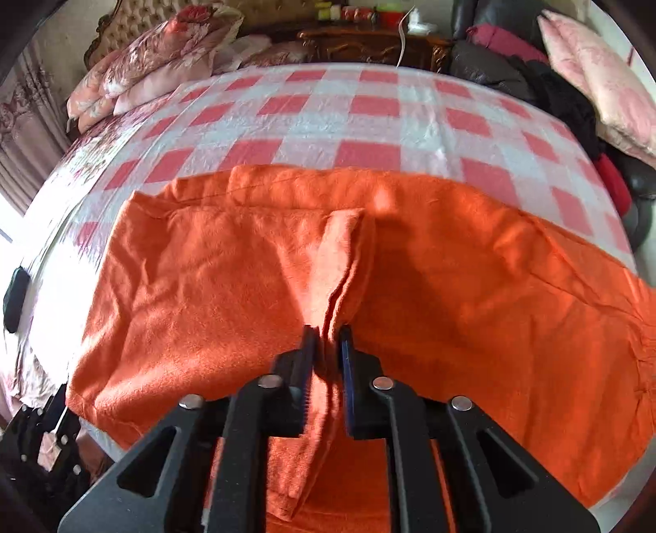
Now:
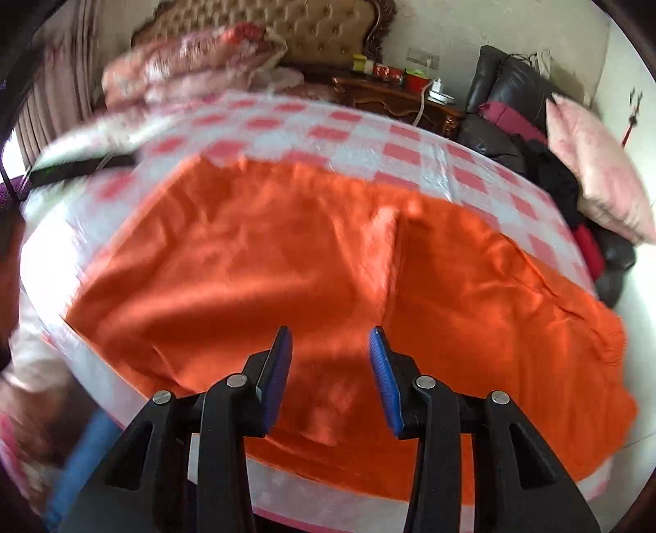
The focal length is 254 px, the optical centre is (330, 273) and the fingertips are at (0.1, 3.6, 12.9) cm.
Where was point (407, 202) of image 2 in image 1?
[372, 194]
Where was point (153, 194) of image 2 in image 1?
[102, 254]
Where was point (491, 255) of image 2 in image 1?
[501, 250]
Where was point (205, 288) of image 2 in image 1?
[157, 367]
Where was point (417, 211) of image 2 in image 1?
[388, 206]
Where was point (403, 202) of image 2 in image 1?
[365, 197]
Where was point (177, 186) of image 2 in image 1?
[116, 241]
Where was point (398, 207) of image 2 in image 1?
[358, 206]
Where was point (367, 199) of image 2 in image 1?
[315, 202]
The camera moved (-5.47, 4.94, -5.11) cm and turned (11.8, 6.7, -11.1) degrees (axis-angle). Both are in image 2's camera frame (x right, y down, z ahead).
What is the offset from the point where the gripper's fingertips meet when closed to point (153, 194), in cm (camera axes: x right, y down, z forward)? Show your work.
Same point in image 1: (102, 254)
Lens distortion: too large to triangulate
Depth ≈ 19.6 cm
Right of the camera ≈ -17.3 cm
Down from the camera ≈ -7.7 cm
From the fingertips = (right, down, depth) - fingertips = (-17.3, -7.7, 19.6) - (0.1, 3.6, 12.9) = (-17.4, -11.3, 6.7) cm
Would closing now pinch that exact spot? no
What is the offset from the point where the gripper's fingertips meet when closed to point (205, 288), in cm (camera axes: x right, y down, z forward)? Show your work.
Same point in image 1: (157, 367)
Lens distortion: too large to triangulate
Depth ≈ 14.7 cm
Right of the camera ≈ -7.9 cm
Down from the camera ≈ 1.0 cm
From the fingertips = (right, down, depth) - fingertips = (-7.9, 1.0, 14.7) - (0.1, 3.6, 12.9) = (-8.0, -2.6, 1.8) cm
Would closing now pinch that exact spot? no
